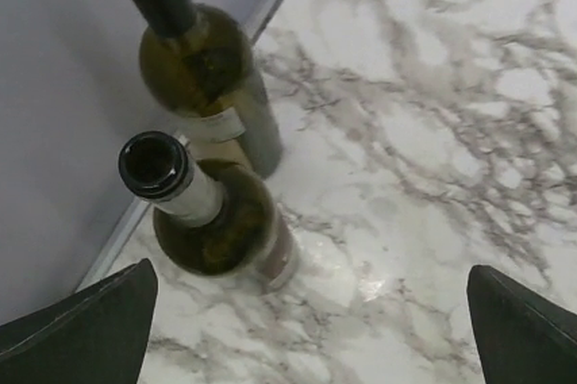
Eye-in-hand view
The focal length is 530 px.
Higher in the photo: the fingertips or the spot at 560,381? the fingertips
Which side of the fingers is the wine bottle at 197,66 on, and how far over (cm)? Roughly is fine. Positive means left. 8
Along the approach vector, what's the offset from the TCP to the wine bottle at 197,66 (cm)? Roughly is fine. 19
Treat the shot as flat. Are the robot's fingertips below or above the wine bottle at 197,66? below
